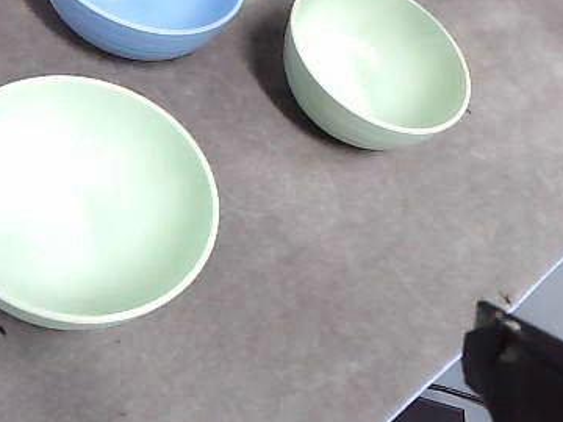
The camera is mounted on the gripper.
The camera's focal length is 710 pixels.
As for the point at (407, 60) and the point at (433, 280), the farther away is the point at (407, 60).
The point at (349, 218) is at a depth of 47 cm.
The point at (559, 66) and the point at (83, 49) differ in depth, and the closer of them is the point at (83, 49).
Seen from the camera, the point at (221, 41) lies at a depth of 51 cm.
The point at (432, 338) sits 45 cm from the camera.
The direct distance between the point at (349, 218) and the point at (221, 41) works out to 16 cm.
Straight-line distance, the point at (433, 280) to the point at (559, 66): 30 cm.
The vector from the point at (83, 49) to the point at (432, 338) has a length of 29 cm.
